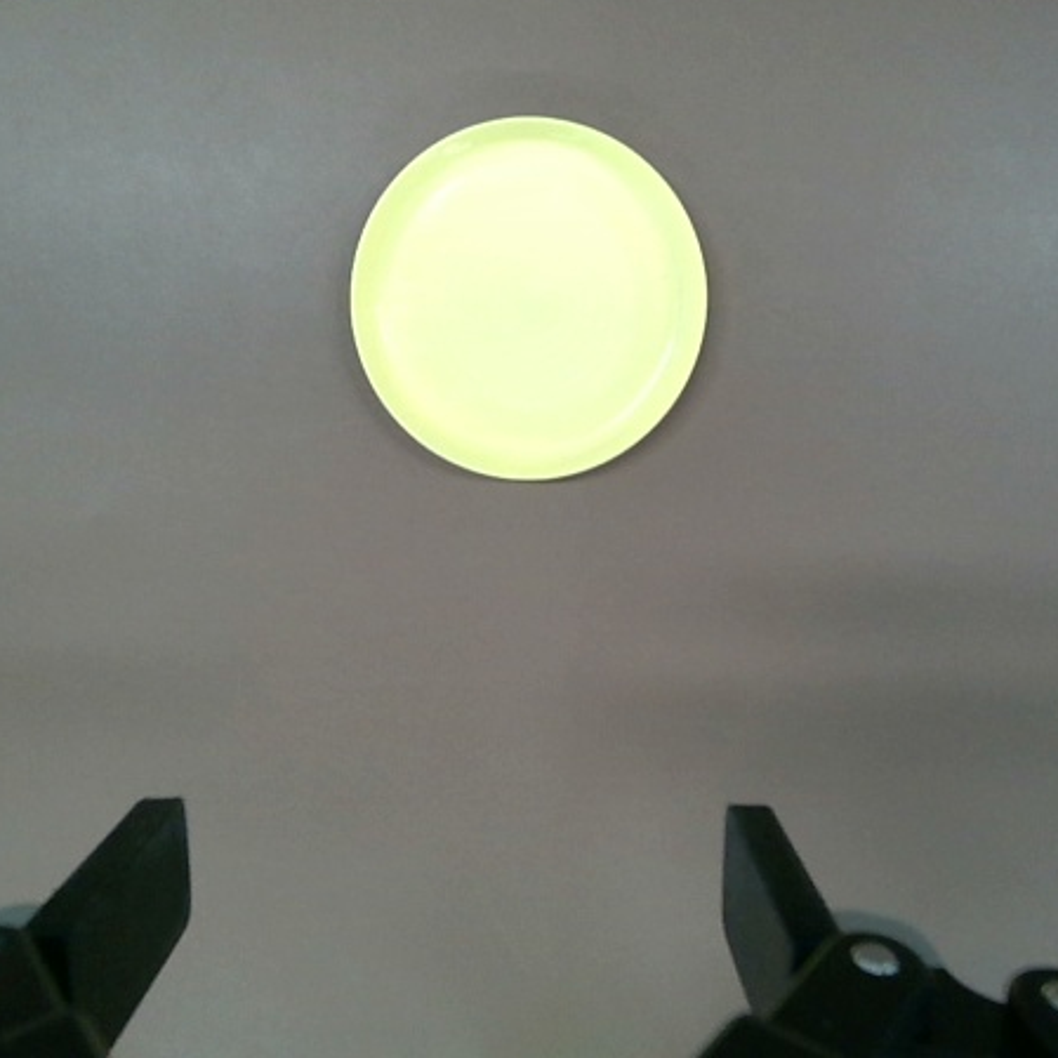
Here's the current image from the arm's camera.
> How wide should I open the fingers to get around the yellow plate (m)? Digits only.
0.184
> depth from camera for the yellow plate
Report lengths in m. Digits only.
0.480
